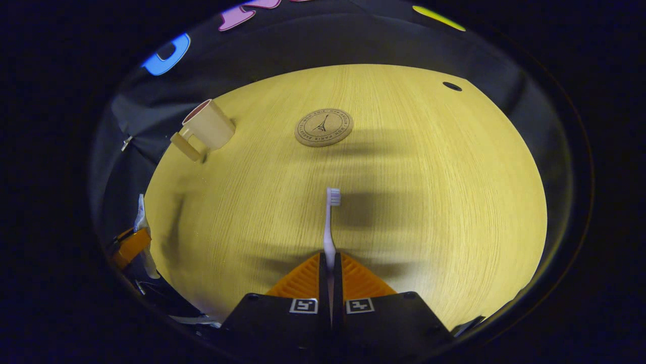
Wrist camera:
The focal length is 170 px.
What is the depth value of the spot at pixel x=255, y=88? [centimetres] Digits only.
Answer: 39.1
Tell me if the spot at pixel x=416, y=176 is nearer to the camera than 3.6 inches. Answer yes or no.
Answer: no
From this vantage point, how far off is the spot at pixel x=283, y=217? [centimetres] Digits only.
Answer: 18.3
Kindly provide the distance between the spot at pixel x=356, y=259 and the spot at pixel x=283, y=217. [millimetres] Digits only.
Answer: 98
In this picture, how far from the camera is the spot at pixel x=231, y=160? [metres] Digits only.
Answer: 0.251
